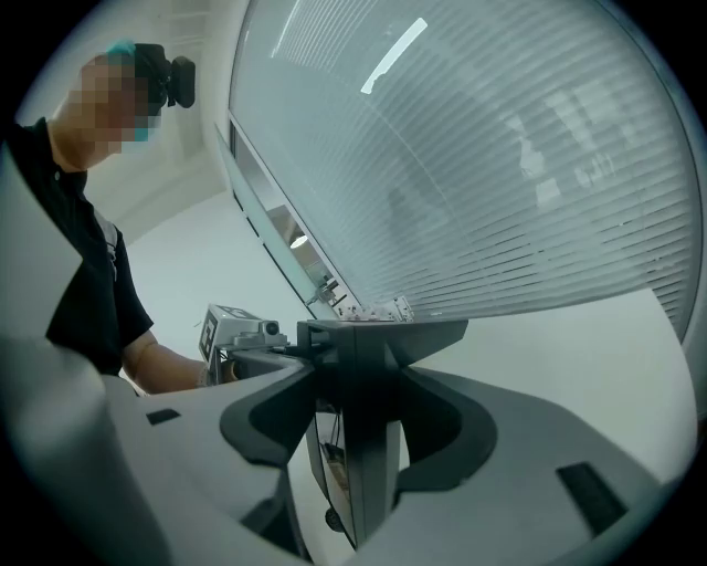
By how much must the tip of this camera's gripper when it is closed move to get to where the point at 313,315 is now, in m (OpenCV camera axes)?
(-0.410, 0.279, 1.509)

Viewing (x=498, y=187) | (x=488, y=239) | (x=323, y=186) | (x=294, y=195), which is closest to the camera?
(x=498, y=187)

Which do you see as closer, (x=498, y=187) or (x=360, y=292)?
(x=498, y=187)

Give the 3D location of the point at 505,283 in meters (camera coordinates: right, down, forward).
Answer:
(0.356, 0.003, 0.316)

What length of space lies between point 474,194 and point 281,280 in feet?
5.213

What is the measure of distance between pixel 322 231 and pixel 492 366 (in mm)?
719

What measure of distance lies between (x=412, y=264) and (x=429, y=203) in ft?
0.609

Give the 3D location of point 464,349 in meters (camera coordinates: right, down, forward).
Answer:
(0.260, 0.161, 0.340)

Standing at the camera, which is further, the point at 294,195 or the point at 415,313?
the point at 294,195

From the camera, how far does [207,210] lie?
127.5cm

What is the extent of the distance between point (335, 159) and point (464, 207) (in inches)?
15.46

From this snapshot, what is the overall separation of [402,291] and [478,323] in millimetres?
264

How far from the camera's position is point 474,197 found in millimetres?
277

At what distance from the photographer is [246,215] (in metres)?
1.435

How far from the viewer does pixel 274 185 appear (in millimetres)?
719

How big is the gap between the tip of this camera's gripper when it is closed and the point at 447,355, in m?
0.369

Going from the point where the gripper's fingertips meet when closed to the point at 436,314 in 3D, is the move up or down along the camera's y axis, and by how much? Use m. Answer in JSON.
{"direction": "down", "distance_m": 0.054}

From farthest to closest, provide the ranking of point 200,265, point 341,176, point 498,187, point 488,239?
1. point 200,265
2. point 341,176
3. point 488,239
4. point 498,187

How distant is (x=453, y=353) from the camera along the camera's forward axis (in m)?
0.355

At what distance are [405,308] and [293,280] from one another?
1090 mm

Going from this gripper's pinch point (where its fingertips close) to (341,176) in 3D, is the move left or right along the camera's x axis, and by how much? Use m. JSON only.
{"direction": "left", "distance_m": 0.034}

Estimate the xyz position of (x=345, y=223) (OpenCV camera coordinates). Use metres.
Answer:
(-0.035, -0.209, 0.578)

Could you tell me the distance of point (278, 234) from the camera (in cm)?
73.9

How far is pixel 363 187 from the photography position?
0.443 m

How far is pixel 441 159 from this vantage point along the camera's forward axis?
10.93 inches

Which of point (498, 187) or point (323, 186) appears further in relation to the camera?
point (323, 186)

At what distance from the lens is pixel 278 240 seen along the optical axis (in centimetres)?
80.3
